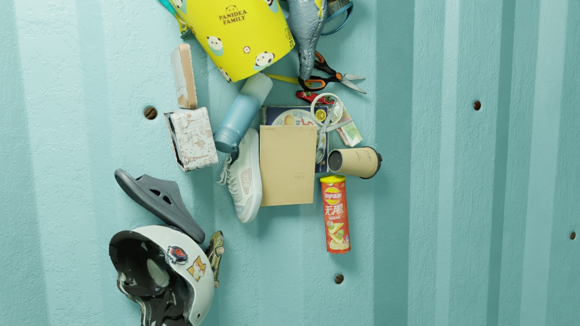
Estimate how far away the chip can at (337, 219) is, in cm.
115.8
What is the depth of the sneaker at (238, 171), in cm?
103.0
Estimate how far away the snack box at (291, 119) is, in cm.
109.9
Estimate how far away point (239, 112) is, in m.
0.96
